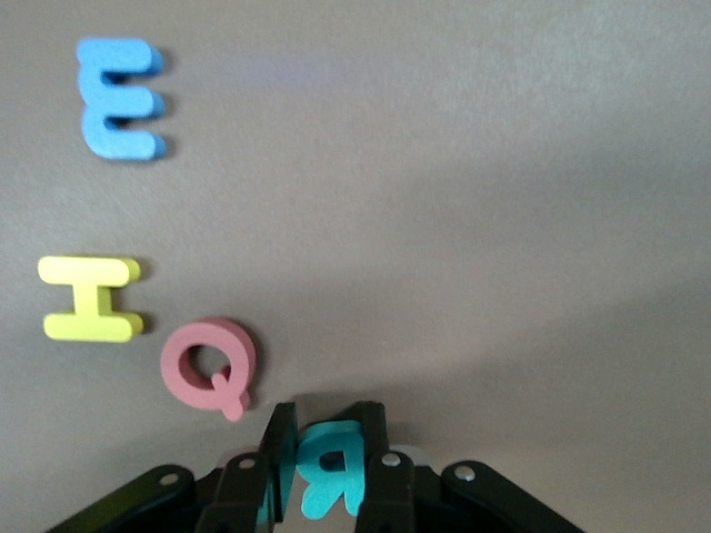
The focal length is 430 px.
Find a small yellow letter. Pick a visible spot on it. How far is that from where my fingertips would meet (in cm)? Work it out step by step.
Where the fingertips would meet: pixel (329, 424), depth: about 16.4 cm
Small yellow letter: pixel (92, 321), depth: about 14.7 cm
Ahead = object depth - fingertip depth = 14.7 - 16.4 = -1.7 cm
Right of the fingertips: about -8.1 cm
Down from the fingertips: about -4.1 cm
Distance = sqrt(ahead^2 + right^2 + down^2) = sqrt((-1.7)^2 + (-8.1)^2 + (-4.1)^2) = 9.2 cm
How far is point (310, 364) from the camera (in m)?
0.16
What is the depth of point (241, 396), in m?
0.15
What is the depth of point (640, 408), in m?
0.16
